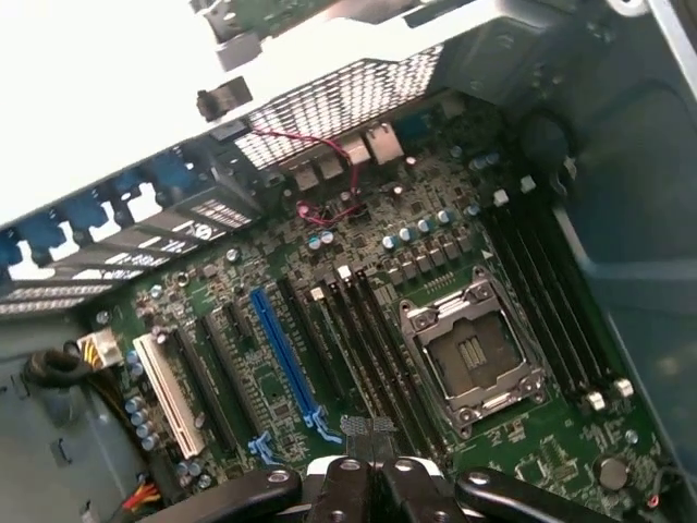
<question>The spot at <148, 142> or the motherboard at <459, 229>, which one's closer?
[a] the motherboard at <459, 229>
[b] the spot at <148, 142></question>
<answer>[b]</answer>
<question>Quick one: the spot at <72, 23> nearer the lens than the spot at <78, 426>?
[a] Yes
[b] No</question>
<answer>[b]</answer>
<question>need distance the motherboard at <459, 229> to the spot at <154, 16>
[a] 0.45 m
[b] 1.23 m
[c] 0.75 m
[d] 0.28 m</question>
<answer>[d]</answer>
